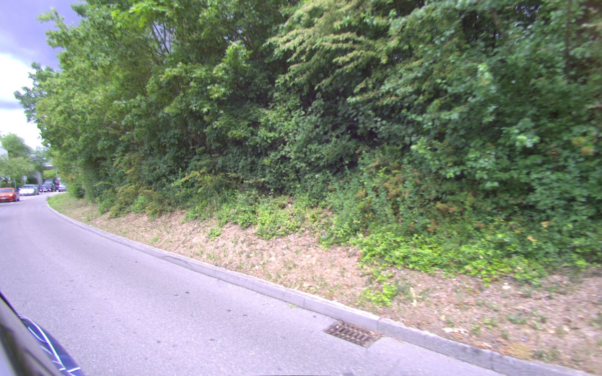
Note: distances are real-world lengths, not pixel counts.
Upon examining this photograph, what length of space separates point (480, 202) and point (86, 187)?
21.9 metres

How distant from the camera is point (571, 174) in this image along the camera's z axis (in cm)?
305

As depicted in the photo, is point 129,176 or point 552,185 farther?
point 129,176

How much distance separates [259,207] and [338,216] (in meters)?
1.91

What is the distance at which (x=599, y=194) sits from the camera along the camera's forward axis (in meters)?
2.98

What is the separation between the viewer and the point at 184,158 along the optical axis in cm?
939

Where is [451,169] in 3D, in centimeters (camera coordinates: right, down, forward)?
(205, -22, 413)

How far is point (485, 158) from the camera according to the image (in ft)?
11.7

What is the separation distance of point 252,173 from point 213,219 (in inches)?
56.2

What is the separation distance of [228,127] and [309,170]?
74.3 inches

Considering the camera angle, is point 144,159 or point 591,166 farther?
point 144,159

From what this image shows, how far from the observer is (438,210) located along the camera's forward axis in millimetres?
4113

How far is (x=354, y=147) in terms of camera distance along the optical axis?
547cm

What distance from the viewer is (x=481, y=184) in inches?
150

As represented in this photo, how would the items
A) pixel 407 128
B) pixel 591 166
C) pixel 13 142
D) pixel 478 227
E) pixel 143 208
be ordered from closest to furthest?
pixel 591 166 < pixel 478 227 < pixel 407 128 < pixel 143 208 < pixel 13 142

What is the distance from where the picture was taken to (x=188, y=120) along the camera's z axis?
854 centimetres

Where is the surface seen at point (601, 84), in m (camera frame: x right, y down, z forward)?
(2.80, -0.92, 2.87)

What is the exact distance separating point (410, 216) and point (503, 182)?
114cm

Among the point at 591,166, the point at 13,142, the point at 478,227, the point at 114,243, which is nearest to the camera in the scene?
the point at 591,166

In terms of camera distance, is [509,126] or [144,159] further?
[144,159]

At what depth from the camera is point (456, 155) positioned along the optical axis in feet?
12.6

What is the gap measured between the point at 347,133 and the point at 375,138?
721 millimetres

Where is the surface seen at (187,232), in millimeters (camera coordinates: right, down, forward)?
(-2524, 1020, 7268)
